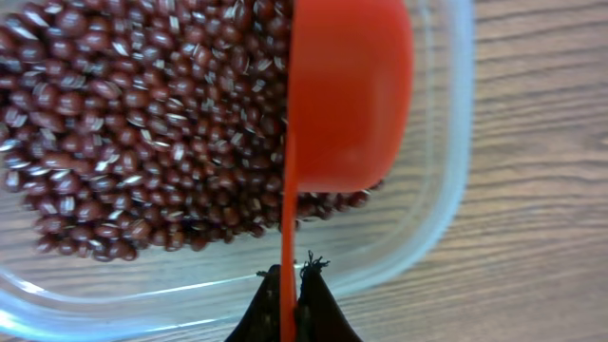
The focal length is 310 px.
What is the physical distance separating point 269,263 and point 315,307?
12.0 centimetres

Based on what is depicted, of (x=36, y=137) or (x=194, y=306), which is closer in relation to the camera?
(x=36, y=137)

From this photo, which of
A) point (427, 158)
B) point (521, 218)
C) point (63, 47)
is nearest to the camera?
point (63, 47)

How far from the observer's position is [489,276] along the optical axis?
207 mm

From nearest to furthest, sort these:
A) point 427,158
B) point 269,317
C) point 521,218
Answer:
1. point 269,317
2. point 427,158
3. point 521,218

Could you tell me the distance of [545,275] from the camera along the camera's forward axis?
0.213m

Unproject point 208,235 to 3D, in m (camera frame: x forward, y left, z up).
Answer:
(0.123, 0.037, -0.026)

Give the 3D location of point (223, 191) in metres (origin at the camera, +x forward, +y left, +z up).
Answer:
(0.122, 0.031, -0.009)

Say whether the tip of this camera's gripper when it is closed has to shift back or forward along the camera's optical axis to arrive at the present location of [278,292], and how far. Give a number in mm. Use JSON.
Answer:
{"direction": "back", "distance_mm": 22}

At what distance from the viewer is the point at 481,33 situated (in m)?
0.155

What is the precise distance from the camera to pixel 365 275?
7.59 inches

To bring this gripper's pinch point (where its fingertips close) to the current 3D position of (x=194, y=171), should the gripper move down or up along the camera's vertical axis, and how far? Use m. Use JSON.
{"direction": "up", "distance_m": 0.034}

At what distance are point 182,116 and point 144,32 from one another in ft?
0.100

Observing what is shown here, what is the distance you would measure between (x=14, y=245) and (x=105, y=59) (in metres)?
0.123

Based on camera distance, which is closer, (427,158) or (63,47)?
(63,47)

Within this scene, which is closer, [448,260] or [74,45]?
[74,45]

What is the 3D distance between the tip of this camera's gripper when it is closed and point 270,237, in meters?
0.082

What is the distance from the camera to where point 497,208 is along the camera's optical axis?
0.190 metres

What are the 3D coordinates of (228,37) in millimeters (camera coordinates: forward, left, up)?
(109, 26, 47)

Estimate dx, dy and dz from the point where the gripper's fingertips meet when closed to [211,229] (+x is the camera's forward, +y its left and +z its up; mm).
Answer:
(28, 36, 11)

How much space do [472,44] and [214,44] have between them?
129 millimetres

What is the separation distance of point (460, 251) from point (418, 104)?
10.2 cm

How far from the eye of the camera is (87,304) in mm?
174

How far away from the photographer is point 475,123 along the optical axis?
170mm

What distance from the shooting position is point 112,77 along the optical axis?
0.348ft

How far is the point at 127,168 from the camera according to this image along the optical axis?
112mm
